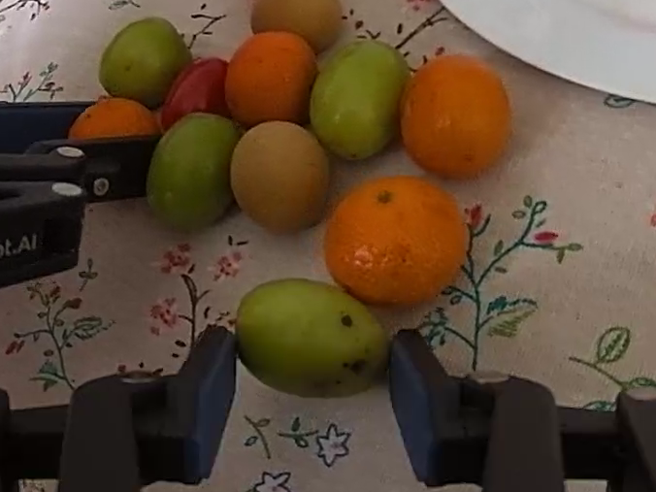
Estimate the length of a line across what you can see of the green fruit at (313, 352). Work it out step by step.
Real size ≈ 2.4 cm
Opposite edges: (313, 280), (313, 397)
Size in pixels = 397 - 280 = 117 px
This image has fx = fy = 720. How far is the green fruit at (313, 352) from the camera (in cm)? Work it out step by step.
Depth = focal length · real size / size in pixels = 720 · 2.4 / 117 = 14.8 cm
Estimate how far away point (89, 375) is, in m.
0.205
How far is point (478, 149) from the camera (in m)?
0.179
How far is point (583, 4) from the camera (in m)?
0.203
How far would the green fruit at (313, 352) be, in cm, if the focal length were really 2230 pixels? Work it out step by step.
Depth = focal length · real size / size in pixels = 2230 · 2.4 / 117 = 45.7 cm
